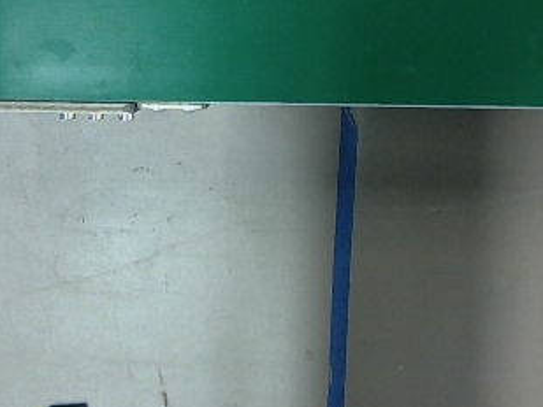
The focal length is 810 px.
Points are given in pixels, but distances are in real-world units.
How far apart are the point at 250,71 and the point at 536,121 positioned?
0.177m

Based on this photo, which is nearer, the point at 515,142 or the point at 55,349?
the point at 515,142

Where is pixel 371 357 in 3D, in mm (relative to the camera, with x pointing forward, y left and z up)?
(491, -59, -90)

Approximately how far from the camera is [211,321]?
1.600 feet

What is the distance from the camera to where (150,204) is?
1.546 ft

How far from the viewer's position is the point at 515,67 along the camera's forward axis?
382 mm

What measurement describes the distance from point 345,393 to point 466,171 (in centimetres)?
15.1

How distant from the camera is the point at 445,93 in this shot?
384mm

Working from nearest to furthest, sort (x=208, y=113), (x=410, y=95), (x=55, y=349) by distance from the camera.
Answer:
(x=410, y=95) → (x=208, y=113) → (x=55, y=349)

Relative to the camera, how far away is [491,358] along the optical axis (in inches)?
19.30

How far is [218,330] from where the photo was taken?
0.489 metres

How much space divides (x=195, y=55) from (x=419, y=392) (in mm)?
248

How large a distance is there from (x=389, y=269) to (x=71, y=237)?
185 mm

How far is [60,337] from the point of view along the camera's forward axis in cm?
49.1

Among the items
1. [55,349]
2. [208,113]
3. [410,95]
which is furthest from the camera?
[55,349]

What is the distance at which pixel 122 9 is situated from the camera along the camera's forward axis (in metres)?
0.377

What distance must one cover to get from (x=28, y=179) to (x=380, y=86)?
0.698 ft

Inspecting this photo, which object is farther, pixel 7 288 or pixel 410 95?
pixel 7 288

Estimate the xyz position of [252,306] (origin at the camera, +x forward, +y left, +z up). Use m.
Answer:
(0.485, 0.011, -0.060)

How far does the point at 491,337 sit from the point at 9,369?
0.935 ft

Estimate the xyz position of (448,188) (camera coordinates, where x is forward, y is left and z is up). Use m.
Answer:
(0.466, -0.102, 0.009)

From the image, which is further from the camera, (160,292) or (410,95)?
(160,292)

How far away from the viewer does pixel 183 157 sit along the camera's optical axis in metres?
0.465
